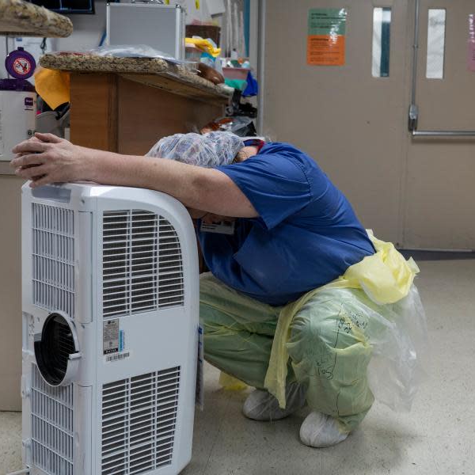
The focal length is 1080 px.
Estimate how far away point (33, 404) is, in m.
2.844
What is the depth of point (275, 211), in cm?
301.6
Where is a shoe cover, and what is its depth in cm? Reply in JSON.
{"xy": [321, 431], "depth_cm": 325.4}
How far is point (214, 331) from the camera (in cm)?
334.7
